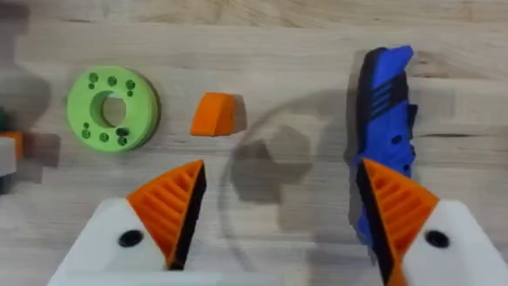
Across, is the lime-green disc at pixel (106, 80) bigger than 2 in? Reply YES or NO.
YES
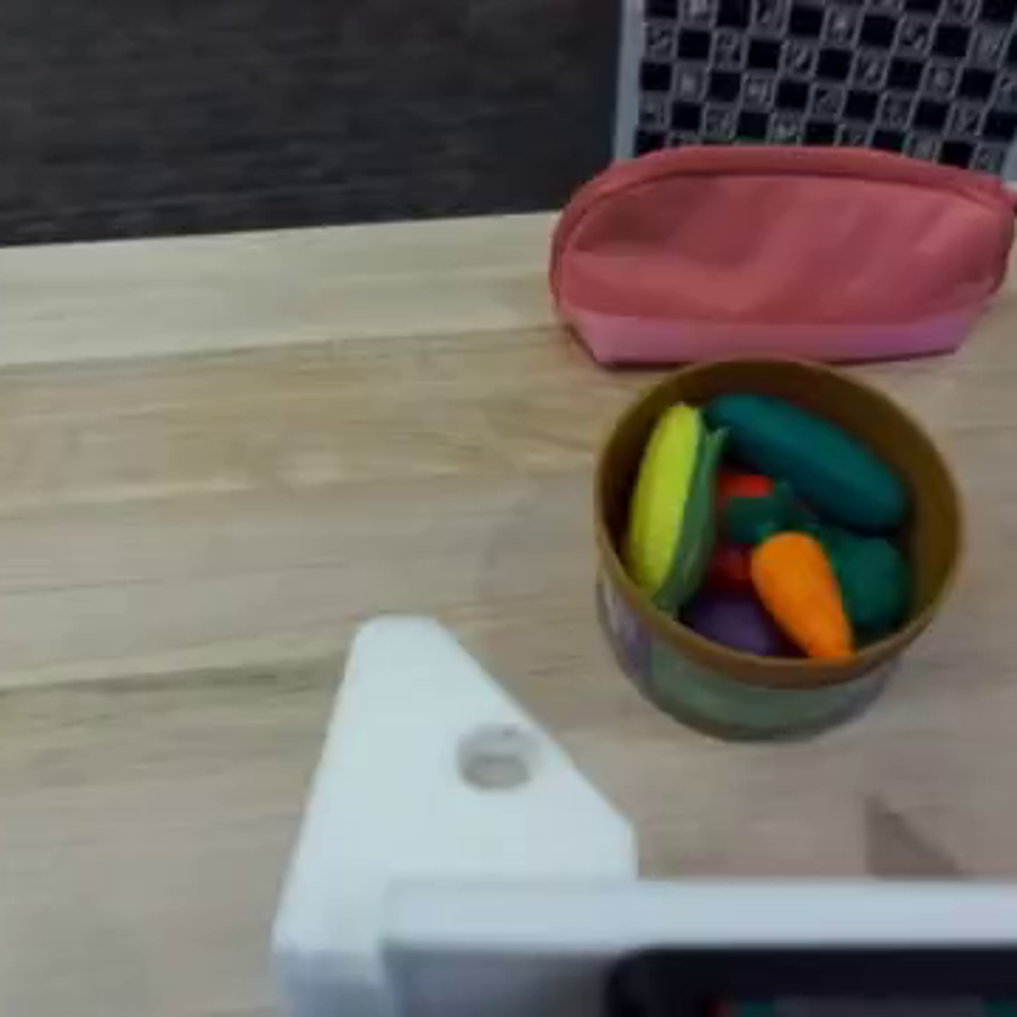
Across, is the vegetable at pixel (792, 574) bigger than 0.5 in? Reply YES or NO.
YES
